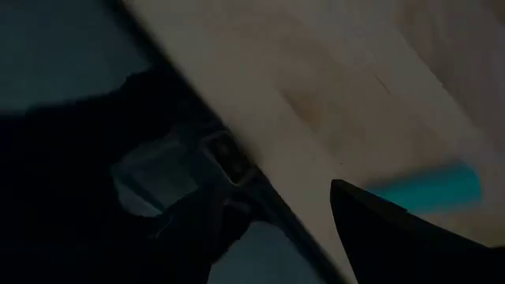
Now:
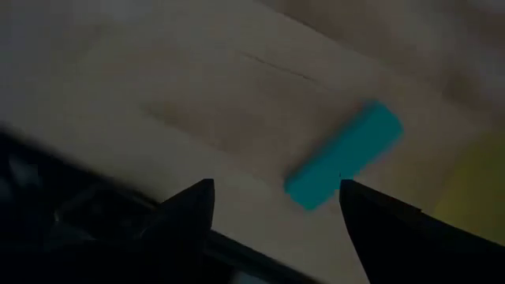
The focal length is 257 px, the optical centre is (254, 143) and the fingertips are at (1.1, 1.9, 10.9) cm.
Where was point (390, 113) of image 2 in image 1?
[475, 181]
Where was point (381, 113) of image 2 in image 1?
[467, 176]
